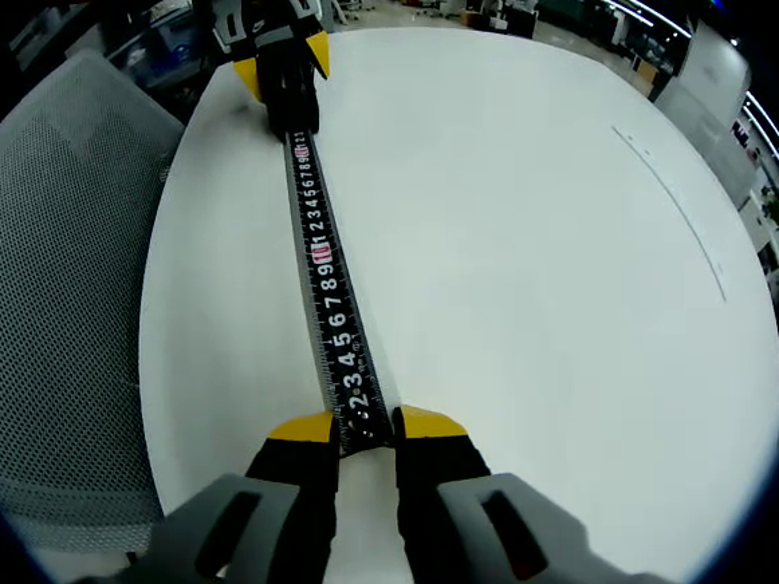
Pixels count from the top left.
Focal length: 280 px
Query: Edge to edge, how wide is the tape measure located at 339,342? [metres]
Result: 0.027 m
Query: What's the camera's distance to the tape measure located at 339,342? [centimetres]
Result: 13.2 cm
